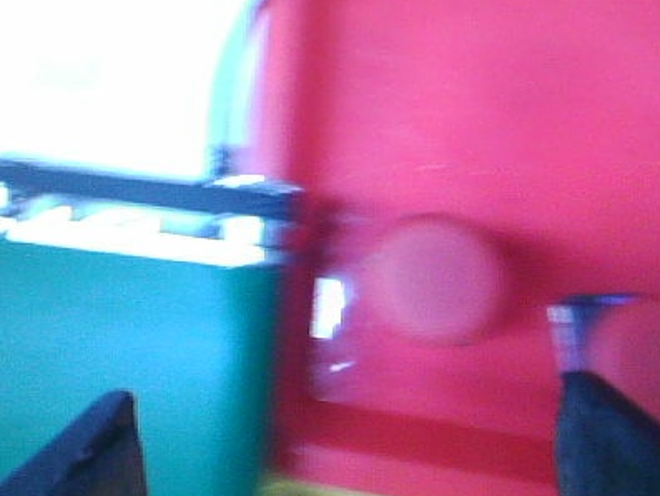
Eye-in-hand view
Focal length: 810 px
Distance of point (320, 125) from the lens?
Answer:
30.2cm from the camera.
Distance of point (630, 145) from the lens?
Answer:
29.2cm from the camera.
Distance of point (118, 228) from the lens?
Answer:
25.2cm from the camera.
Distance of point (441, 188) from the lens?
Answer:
29.9cm from the camera.
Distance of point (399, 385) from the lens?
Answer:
29.9cm from the camera.
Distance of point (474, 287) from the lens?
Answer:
22.4cm from the camera.
